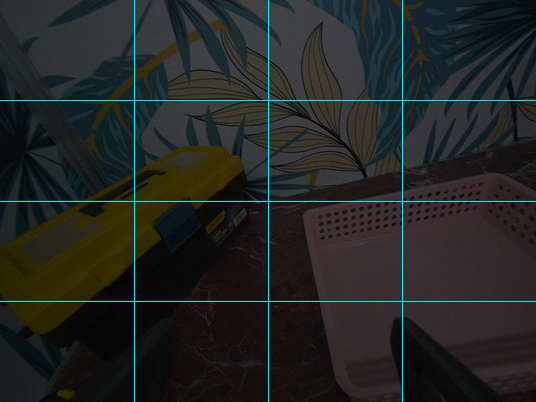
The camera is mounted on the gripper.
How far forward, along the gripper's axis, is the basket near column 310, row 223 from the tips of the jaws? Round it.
0.25m

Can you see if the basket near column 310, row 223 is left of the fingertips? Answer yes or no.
no

